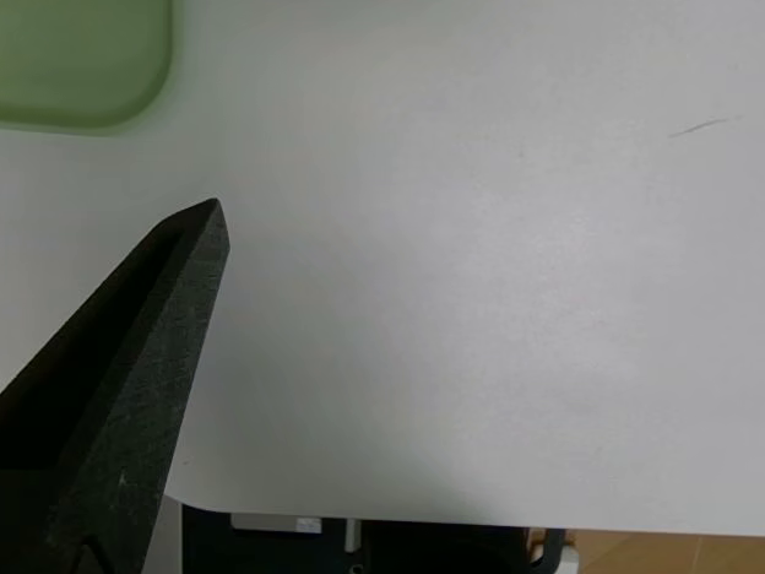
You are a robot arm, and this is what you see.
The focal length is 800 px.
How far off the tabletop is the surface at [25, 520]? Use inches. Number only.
9.9
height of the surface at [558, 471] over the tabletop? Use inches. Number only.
0.0
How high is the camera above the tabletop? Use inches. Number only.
12.3
